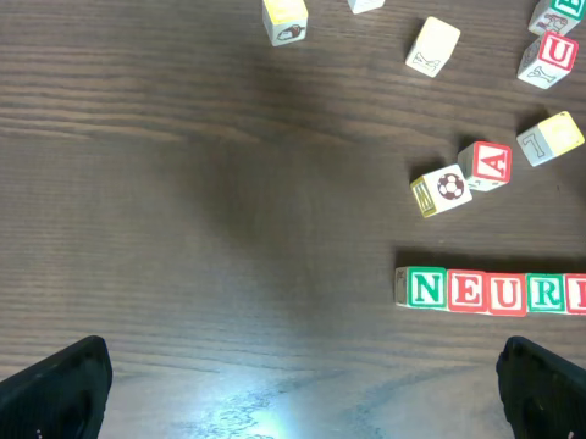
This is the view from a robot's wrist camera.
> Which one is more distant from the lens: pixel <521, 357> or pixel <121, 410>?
pixel <121, 410>
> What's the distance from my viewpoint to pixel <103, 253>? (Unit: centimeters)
30.5 cm
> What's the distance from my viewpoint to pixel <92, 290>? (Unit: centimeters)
30.0 cm
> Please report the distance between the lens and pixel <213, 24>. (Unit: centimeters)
34.2 cm
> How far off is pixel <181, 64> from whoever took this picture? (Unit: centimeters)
33.5 cm
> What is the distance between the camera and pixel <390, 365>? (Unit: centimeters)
30.2 cm
